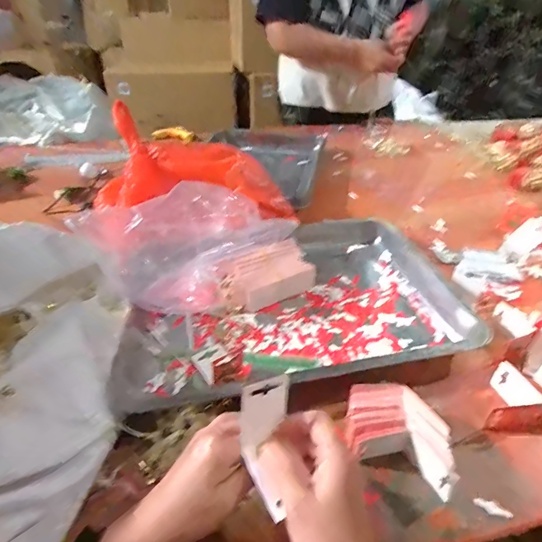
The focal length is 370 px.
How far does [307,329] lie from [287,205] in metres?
0.337

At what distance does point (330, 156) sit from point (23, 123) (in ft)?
3.591

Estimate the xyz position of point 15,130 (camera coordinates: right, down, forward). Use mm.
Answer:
(-854, -469, 1230)

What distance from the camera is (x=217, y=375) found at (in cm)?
45.0

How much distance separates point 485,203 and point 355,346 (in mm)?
562

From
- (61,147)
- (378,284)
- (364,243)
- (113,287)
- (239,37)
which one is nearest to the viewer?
(113,287)

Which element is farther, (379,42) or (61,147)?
(61,147)

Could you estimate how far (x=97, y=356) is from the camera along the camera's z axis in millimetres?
418

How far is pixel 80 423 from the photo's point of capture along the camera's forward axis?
383 millimetres

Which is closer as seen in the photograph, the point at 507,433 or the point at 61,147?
the point at 507,433

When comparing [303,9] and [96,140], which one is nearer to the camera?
[303,9]

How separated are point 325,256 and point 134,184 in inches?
14.80

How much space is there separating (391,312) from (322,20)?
34.56 inches

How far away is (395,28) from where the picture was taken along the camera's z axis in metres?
1.017

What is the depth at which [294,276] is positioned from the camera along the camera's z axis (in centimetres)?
58.7

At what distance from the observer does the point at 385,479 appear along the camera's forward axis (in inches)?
15.27

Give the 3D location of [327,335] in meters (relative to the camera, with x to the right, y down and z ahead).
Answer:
(0.084, 0.096, 0.546)

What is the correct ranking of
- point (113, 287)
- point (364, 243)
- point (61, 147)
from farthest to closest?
point (61, 147) → point (364, 243) → point (113, 287)

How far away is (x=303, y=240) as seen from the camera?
692 mm

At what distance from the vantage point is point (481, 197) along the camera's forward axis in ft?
2.867

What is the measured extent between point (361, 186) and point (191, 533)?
0.823m

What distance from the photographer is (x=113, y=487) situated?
1.239 ft

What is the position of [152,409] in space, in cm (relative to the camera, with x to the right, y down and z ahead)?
(-13.3, 15.5, 41.2)
